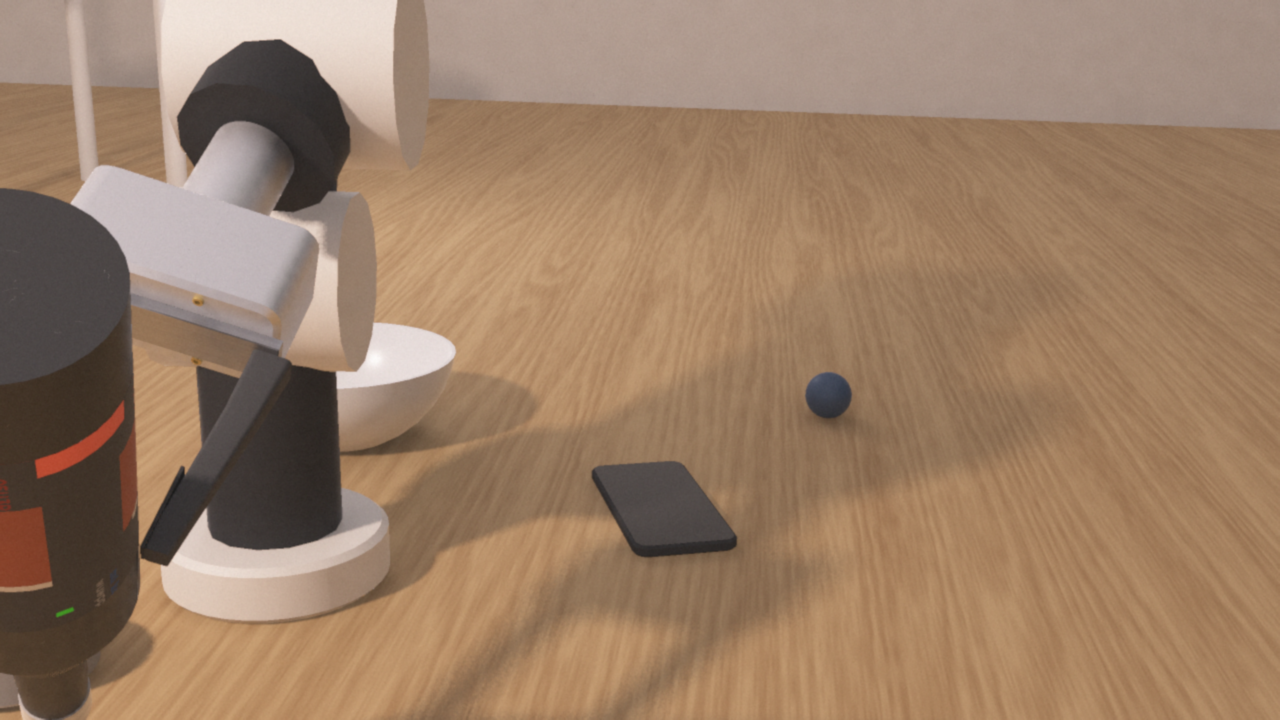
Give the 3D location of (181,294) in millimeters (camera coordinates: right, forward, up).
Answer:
(-194, 566, 28)

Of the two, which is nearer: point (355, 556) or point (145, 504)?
point (355, 556)

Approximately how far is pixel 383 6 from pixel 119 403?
0.989ft

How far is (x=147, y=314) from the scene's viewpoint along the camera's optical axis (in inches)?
22.46

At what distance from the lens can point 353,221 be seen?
0.766m

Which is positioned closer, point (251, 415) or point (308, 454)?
point (251, 415)

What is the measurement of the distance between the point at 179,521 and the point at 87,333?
0.150 m

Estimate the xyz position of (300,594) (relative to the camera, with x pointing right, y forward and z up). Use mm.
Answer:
(-197, 774, -136)

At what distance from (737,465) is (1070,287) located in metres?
0.771

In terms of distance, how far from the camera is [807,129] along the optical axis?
3071mm

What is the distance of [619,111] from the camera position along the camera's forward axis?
10.888 feet

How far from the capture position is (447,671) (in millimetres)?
731

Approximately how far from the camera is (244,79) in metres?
0.630

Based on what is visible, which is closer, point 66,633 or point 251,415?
point 66,633

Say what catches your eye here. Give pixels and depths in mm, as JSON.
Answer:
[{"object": "phone", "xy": [662, 509], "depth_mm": 931}]

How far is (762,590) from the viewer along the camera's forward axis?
83.4cm

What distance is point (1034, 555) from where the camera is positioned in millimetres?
894

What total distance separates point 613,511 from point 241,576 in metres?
0.269
